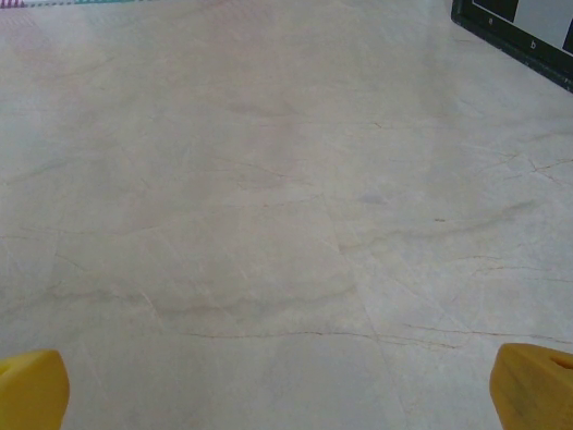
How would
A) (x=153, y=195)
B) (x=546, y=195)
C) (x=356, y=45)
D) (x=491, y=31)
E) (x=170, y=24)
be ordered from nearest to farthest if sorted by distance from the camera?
1. (x=546, y=195)
2. (x=153, y=195)
3. (x=491, y=31)
4. (x=356, y=45)
5. (x=170, y=24)

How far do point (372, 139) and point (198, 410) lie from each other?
0.564ft

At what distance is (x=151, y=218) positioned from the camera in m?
0.238

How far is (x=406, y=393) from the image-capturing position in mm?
159

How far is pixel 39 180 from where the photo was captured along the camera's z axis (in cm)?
27.6

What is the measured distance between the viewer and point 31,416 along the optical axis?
0.265ft

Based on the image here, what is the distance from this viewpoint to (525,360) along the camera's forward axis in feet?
0.273

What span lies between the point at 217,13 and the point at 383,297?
336 millimetres

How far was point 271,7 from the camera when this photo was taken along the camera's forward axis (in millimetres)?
397

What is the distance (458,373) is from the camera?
161mm

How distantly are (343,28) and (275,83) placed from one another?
3.44 inches

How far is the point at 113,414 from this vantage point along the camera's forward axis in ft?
0.553

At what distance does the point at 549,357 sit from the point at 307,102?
9.12 inches

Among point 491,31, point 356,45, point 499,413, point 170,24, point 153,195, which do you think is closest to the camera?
point 499,413

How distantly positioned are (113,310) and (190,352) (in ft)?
0.155

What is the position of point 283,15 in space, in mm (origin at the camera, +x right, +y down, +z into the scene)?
(-3, -179, 381)

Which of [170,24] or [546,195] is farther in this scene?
[170,24]

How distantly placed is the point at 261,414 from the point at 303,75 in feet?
0.764

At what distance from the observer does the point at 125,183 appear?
0.261m

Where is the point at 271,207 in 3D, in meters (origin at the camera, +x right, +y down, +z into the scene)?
(-0.008, -0.004, 0.230)

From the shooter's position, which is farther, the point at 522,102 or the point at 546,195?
the point at 522,102

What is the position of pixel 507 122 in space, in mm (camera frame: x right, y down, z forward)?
(126, -53, 247)

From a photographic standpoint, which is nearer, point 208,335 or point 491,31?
point 208,335
